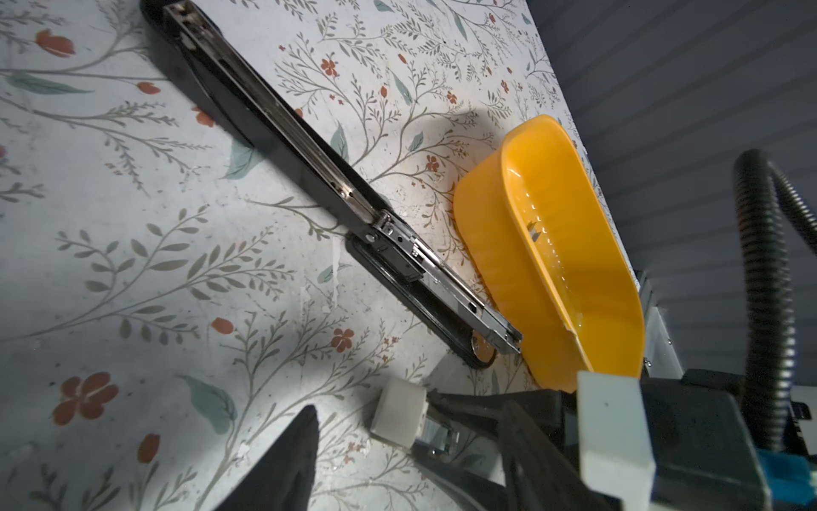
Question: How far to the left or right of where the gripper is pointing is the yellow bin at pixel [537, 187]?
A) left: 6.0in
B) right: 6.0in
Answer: B) right: 6.0in

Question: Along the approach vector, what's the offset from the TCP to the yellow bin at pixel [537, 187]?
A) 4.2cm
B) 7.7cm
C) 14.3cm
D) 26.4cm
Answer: D) 26.4cm

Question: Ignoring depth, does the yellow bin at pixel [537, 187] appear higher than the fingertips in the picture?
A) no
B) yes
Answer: B) yes

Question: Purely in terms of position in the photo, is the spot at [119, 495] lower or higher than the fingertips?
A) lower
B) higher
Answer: A) lower

